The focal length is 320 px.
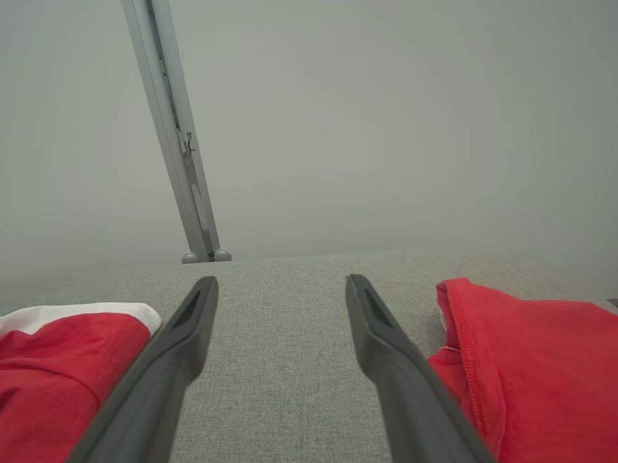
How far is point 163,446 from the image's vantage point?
58 mm

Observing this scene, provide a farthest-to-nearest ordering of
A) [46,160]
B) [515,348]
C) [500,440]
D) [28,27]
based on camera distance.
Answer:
[46,160] > [28,27] > [515,348] > [500,440]

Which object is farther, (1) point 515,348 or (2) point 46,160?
(2) point 46,160

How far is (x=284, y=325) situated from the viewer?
294 mm

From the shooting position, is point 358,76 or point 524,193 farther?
point 524,193

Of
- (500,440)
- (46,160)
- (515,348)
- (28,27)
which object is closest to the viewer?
(500,440)

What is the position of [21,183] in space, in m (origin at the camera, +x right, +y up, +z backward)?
(-0.640, 0.110, -0.644)

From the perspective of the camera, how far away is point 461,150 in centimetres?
64.2

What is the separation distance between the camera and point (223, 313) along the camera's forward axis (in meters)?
0.313

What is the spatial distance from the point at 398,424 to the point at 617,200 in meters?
0.864

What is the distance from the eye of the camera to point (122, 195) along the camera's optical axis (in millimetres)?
664

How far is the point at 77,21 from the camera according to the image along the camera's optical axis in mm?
530

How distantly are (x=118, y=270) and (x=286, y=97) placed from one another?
0.417 m

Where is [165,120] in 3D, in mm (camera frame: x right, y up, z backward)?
(-281, 216, -608)

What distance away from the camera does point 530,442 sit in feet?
0.524

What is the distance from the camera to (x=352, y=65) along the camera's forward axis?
0.581 meters

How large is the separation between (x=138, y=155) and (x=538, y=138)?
77.1 cm

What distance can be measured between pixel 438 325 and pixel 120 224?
69.0 centimetres

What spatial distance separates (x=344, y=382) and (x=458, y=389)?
0.076 meters

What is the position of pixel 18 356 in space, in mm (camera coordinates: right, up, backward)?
(-221, -95, -209)

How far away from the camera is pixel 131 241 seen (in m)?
0.711

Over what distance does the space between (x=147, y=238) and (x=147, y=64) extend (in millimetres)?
359

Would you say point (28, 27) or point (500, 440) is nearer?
point (500, 440)
